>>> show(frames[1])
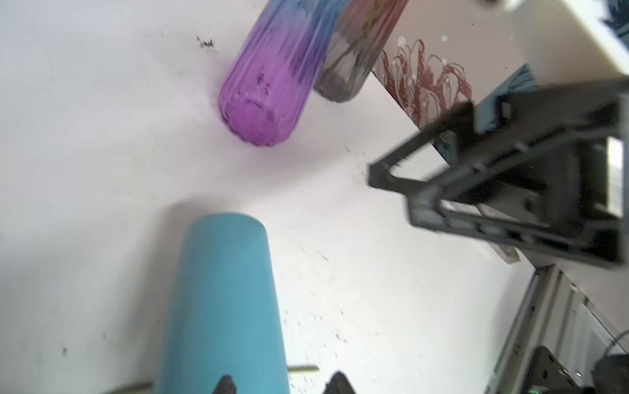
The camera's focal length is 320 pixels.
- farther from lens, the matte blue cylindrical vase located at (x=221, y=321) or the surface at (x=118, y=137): surface at (x=118, y=137)
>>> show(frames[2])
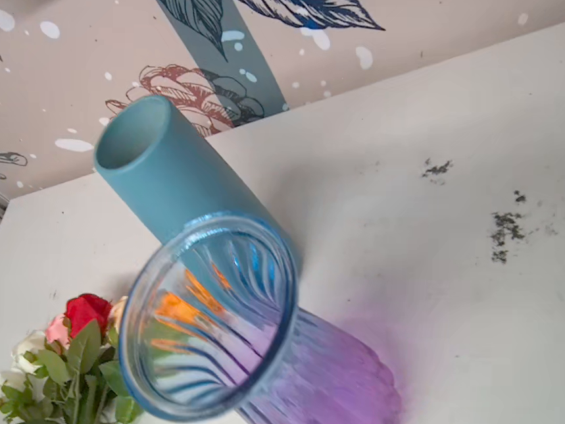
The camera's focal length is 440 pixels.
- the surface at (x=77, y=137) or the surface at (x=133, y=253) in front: surface at (x=133, y=253)
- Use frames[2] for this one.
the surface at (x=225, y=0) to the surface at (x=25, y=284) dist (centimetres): 49.7
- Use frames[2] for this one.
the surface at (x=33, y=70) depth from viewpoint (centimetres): 62.6
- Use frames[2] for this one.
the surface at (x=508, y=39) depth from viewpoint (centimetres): 52.3
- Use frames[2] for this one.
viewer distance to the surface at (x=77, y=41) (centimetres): 58.5
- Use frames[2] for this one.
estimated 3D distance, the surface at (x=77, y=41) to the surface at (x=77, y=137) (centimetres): 17.5
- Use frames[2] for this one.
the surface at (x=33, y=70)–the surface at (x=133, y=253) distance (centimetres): 27.8
